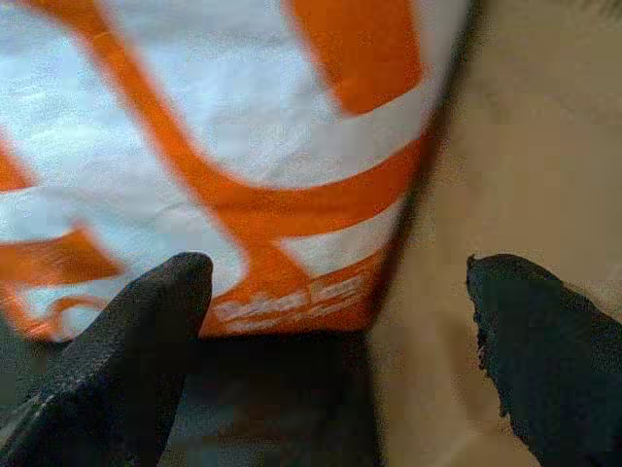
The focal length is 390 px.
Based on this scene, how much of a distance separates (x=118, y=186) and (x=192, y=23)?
8.5 cm

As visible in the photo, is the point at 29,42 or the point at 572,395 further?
the point at 29,42

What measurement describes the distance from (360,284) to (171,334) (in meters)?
0.208

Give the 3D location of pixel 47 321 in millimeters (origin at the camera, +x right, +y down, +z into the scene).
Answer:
(-176, 62, 262)

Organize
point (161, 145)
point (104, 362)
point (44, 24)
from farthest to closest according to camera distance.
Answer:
point (161, 145), point (44, 24), point (104, 362)

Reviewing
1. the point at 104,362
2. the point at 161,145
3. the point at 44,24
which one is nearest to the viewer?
the point at 104,362

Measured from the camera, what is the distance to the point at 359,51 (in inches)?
6.26

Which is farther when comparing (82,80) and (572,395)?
(82,80)

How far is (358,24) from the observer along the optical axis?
151 millimetres

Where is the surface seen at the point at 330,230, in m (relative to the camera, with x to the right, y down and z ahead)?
(0.011, 0.001, 0.227)

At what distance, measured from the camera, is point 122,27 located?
14.0 centimetres

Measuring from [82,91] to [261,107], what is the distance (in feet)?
0.238

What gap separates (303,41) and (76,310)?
0.215 m

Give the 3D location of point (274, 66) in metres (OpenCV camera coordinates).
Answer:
(-0.015, -0.064, 0.156)

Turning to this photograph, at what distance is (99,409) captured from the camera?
59mm

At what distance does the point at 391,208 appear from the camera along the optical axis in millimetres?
228

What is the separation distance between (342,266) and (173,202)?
111 millimetres

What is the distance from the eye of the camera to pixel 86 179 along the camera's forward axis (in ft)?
0.591

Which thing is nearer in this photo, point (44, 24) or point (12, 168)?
point (44, 24)

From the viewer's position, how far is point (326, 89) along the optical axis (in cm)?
16.8

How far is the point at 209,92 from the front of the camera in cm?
16.0

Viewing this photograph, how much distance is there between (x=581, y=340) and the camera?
0.208 feet

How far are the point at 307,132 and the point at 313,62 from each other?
0.032 meters
